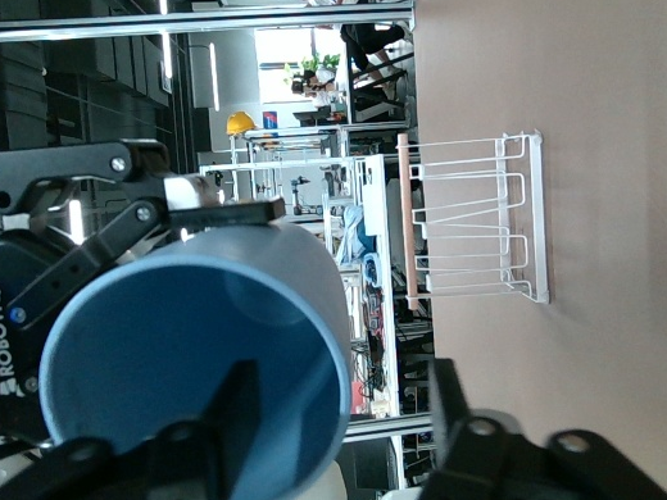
Operator: Compute the depth of the light-blue cup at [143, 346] in camera coordinates.
a. 18.1 centimetres
b. 8.7 centimetres
Robot: a
Operator: Based on the wrist camera, what up or down move of the end effector aligns it with the light-blue cup?
Robot: 0.4 centimetres up.
Operator: How far apart sideways are the gripper tips and the light-blue cup, and in what direction?
a. 7.4 centimetres to the left
b. 7.4 centimetres to the right
Robot: a
